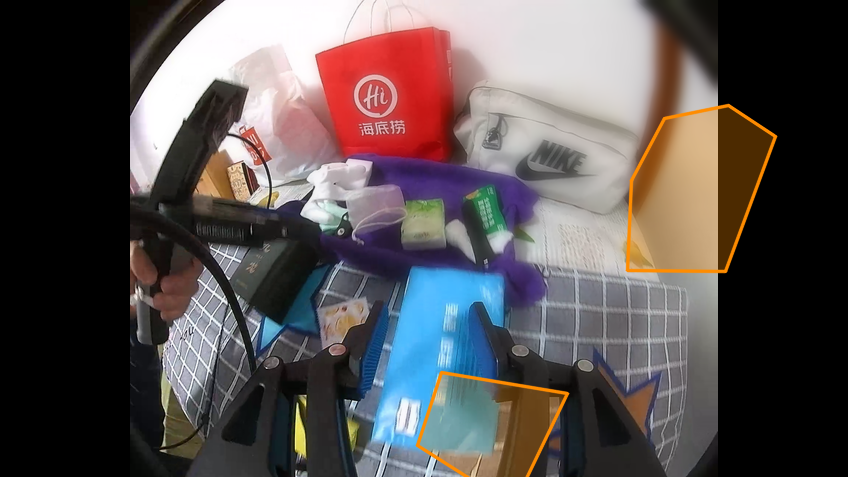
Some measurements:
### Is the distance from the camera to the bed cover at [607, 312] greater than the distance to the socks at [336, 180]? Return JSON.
{"result": false}

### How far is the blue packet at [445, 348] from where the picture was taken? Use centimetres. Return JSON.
{"result_cm": 15.6}

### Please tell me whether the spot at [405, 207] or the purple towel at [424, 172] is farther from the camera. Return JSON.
{"result": "purple towel at [424, 172]"}

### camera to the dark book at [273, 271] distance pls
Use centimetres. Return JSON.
{"result_cm": 21.7}

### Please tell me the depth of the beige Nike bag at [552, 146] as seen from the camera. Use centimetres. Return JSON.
{"result_cm": 28.9}

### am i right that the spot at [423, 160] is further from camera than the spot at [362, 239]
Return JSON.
{"result": true}

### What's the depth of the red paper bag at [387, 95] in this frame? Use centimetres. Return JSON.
{"result_cm": 31.8}

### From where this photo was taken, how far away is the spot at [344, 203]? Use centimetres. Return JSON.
{"result_cm": 34.1}

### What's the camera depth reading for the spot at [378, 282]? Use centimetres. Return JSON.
{"result_cm": 26.7}

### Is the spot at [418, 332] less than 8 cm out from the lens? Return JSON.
{"result": false}

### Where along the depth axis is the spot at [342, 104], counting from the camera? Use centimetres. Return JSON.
{"result_cm": 34.5}

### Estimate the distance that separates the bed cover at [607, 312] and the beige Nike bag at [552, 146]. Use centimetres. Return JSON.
{"result_cm": 25.3}

